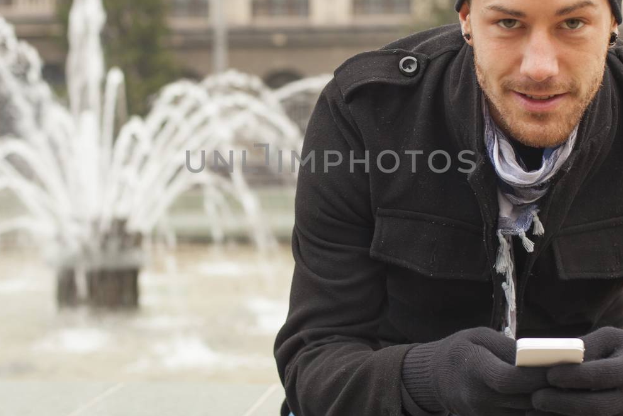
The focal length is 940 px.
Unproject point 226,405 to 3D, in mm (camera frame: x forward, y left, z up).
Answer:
(2989, 264, -615)

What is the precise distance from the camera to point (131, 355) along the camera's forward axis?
19.6 ft

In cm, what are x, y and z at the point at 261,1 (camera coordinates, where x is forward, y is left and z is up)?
(2615, 140, 576)

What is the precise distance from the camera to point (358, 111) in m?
2.04

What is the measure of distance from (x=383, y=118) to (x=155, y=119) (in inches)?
622

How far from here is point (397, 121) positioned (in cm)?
207

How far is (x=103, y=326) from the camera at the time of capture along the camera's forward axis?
6.69 meters

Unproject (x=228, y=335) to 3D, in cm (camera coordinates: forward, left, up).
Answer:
(648, 56, -86)

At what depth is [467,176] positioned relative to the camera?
6.57ft

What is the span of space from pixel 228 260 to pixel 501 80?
28.2ft

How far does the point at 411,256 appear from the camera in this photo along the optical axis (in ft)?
6.58

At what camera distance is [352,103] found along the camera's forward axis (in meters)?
2.05

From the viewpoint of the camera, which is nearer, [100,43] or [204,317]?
[204,317]

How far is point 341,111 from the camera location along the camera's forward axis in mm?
2055

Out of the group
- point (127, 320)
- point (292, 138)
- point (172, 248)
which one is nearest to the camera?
point (127, 320)

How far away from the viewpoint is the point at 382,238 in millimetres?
2004

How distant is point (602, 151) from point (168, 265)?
8279 mm

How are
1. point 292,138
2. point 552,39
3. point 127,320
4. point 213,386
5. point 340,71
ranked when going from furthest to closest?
point 292,138 > point 127,320 > point 213,386 > point 340,71 > point 552,39

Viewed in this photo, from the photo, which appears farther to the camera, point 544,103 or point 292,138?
point 292,138

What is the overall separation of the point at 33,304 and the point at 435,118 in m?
6.18

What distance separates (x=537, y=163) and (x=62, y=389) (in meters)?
1.96

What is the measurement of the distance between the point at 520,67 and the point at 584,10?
0.52 ft
